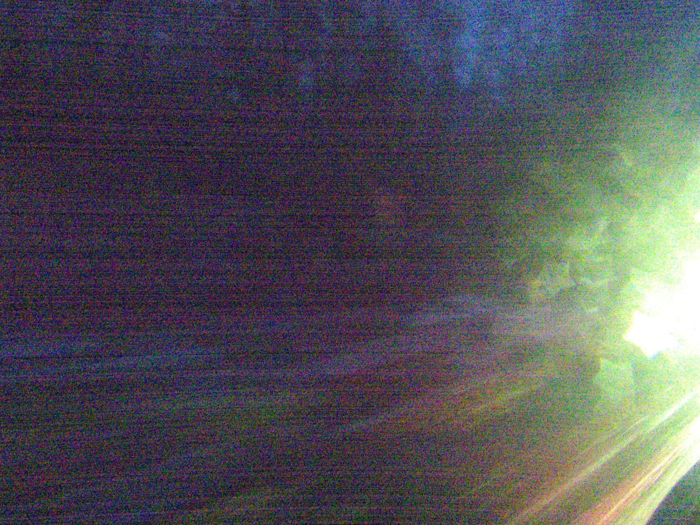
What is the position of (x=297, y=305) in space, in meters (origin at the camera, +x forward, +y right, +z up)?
(6.99, -0.85, -0.66)

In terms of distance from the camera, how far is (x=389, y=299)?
7.95m

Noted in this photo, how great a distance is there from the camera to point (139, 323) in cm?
468

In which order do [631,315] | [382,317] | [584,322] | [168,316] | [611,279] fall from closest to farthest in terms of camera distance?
[168,316] < [382,317] < [584,322] < [631,315] < [611,279]

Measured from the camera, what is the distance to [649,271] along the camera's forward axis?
612 inches

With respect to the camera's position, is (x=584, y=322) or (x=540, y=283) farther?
(x=540, y=283)

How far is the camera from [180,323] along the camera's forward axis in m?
4.95

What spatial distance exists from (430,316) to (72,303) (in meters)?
5.00

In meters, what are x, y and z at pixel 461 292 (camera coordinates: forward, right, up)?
(9.60, 2.46, -0.63)

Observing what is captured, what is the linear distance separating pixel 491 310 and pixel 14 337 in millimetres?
6988

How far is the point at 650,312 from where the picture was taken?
854cm

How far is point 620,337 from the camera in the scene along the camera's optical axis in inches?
273

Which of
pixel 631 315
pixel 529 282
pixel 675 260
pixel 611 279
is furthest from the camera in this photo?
pixel 675 260

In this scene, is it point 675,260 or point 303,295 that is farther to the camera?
point 675,260

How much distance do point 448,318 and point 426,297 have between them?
1497 mm

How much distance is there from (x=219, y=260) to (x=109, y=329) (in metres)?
2.04

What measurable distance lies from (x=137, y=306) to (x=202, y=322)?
0.84 m

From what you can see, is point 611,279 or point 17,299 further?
point 611,279

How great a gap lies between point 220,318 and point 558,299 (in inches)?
264

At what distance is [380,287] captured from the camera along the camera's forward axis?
8494mm

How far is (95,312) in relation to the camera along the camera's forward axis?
16.3ft

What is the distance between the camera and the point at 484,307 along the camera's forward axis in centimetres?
827

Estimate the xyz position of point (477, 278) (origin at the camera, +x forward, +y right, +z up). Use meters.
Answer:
(12.00, 3.52, -0.42)
